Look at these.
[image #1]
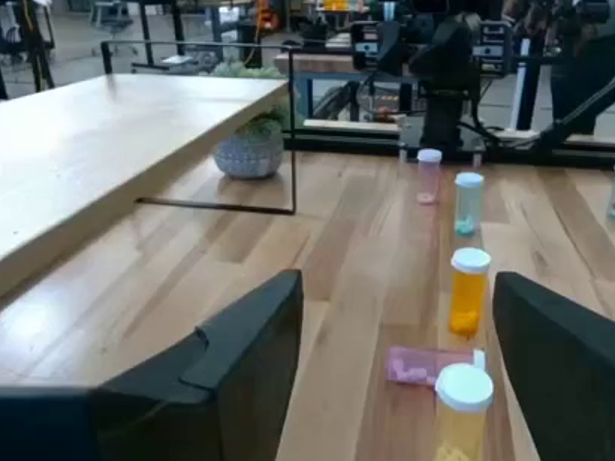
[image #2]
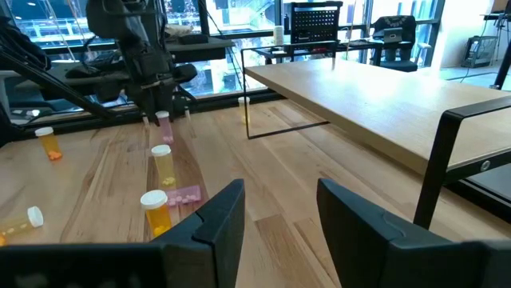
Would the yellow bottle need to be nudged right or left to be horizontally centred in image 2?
Right.
